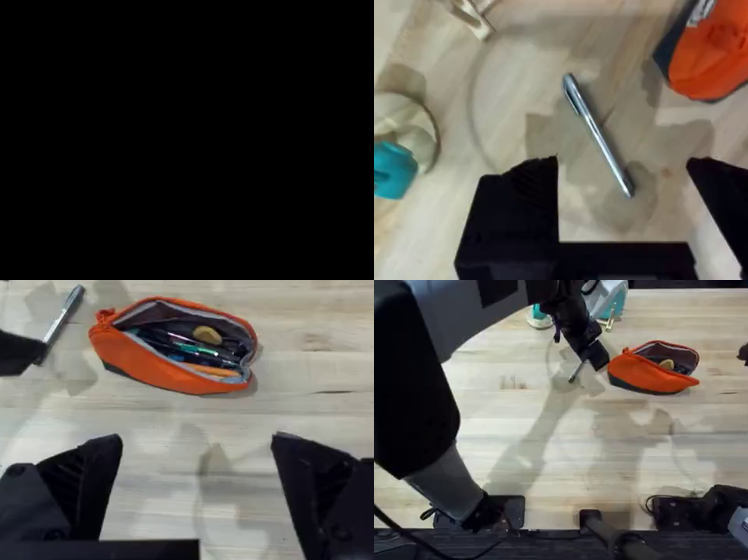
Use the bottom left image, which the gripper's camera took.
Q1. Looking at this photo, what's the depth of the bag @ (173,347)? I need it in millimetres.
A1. From where the picture was taken, the bag @ (173,347) is about 454 mm away.

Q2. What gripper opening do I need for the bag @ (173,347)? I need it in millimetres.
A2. The true width of the bag @ (173,347) is 116 mm.

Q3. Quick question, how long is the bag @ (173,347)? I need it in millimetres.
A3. Measured end to end, the bag @ (173,347) is approximately 212 mm.

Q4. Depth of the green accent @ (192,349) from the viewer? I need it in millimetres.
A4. The camera sees the green accent @ (192,349) at a depth of 449 mm.

